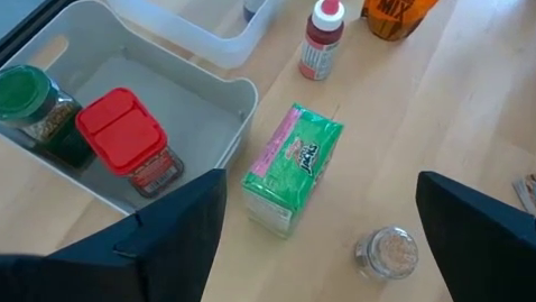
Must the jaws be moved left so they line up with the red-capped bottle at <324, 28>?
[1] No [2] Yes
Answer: 1
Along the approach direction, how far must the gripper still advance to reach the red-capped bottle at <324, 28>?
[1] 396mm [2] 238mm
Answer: 2
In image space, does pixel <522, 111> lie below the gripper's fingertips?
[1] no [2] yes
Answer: 1
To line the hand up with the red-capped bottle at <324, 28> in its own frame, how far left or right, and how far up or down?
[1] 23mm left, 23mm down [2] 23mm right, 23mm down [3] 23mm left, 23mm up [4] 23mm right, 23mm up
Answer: 4
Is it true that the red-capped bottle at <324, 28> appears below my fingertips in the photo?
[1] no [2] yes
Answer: 1
